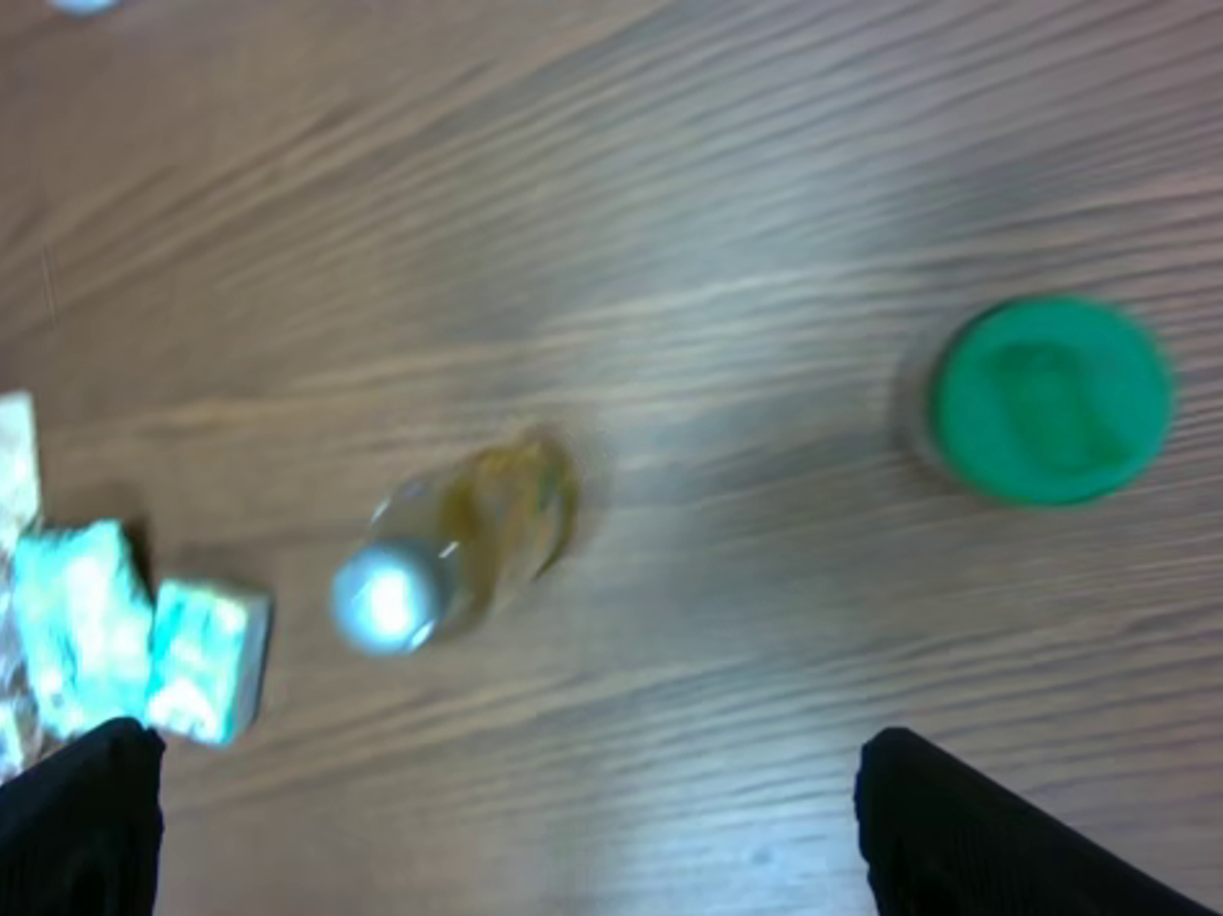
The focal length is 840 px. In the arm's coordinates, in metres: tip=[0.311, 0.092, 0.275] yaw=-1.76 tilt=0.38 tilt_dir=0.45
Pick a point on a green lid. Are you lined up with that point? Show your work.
Green lid: pixel (1048, 390)
Spot straight below the gripper: (684, 464)
Error right in the picture: about 0.114 m
Error up in the picture: about 0.037 m
Picture right, in the arm's axes = (cos(yaw), sin(yaw)) = (cos(-1.76), sin(-1.76)) = (-0.188, -0.982)
Picture up, in the arm's axes = (-sin(yaw), cos(yaw)) = (0.982, -0.188)
Move = error right * picture right + error up * picture up = 0.114 * (-0.188, -0.982) + 0.037 * (0.982, -0.188) = (0.015, -0.119) m
Goal = tip + move = (0.311, 0.092) + (0.015, -0.119) = (0.326, -0.027) m
Distance to move = sqrt(0.015^2 + (-0.119)^2) = 0.120 m
Lined up (within 0.02 m)? 0.120 >= 0.02, so no
